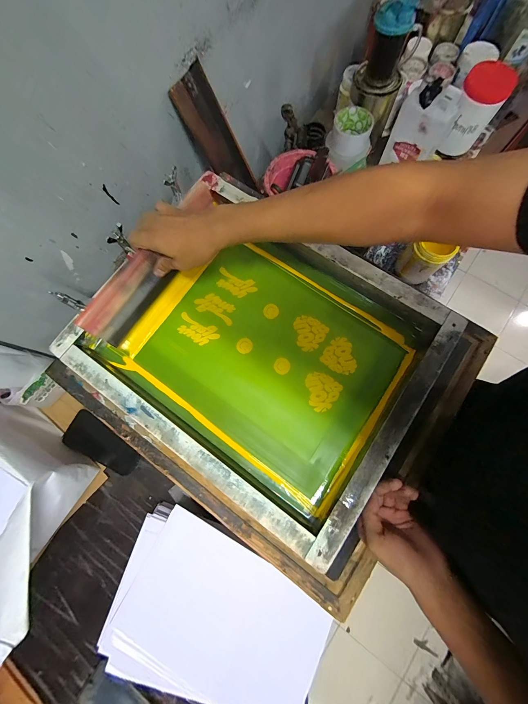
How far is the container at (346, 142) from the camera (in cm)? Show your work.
Edge pixels: (351, 106), (351, 169)
Actual size ≈ 14.5 cm
Apparent size = 169 - 106 = 63 px
Focal length ≈ 260 px
Distance = focal length · actual size / apparent size = 260 · 14.5 / 63 = 59.8 cm
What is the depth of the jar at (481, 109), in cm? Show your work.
Edge pixels: (505, 63), (438, 155)
Actual size ≈ 27.5 cm
Apparent size = √((505 - 438)² + (155 - 63)²) = 114 px
Distance = focal length · actual size / apparent size = 260 · 27.5 / 114 = 62.7 cm
